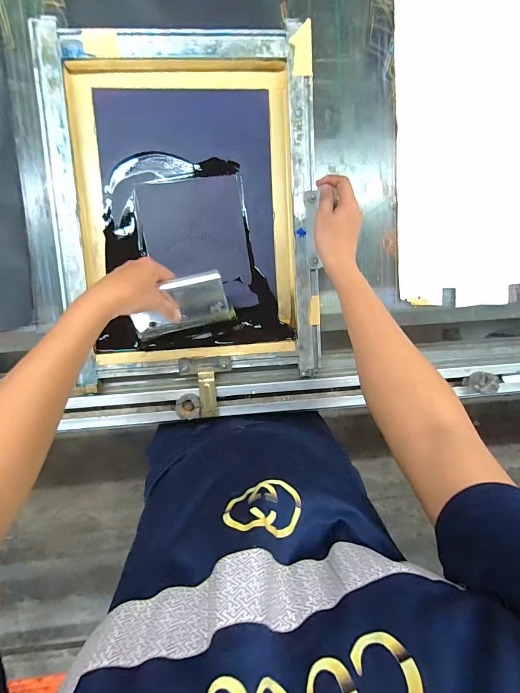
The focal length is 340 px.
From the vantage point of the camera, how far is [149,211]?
0.533 metres

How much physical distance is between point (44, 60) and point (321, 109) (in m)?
0.410

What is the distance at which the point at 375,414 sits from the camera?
0.380 meters

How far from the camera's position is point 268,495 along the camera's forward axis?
270 millimetres

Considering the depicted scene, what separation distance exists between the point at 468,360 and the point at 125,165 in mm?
678

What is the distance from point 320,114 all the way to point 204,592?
646 mm

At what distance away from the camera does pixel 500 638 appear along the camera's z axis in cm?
17.0

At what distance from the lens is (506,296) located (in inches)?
24.05

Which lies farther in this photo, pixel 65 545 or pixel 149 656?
pixel 65 545

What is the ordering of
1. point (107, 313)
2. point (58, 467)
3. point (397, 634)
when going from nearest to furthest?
point (397, 634)
point (107, 313)
point (58, 467)

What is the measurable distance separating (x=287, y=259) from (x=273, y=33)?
0.327m

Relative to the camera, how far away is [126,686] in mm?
174

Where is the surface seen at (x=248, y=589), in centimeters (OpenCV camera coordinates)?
(-0.7, 14.4, 20.0)

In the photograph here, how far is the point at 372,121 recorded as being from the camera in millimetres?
552

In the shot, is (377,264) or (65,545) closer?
(377,264)

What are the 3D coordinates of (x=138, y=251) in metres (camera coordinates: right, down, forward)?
(-0.195, -0.151, 0.539)

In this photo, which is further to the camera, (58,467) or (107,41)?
(58,467)

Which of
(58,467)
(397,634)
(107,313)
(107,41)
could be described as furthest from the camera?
(58,467)

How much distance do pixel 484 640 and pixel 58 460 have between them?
5.006ft

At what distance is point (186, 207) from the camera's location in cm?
53.6

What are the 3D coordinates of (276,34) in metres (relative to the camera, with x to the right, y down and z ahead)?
(0.024, -0.462, 0.499)

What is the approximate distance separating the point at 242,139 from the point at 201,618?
0.593m

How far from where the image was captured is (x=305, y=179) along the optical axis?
1.727 ft
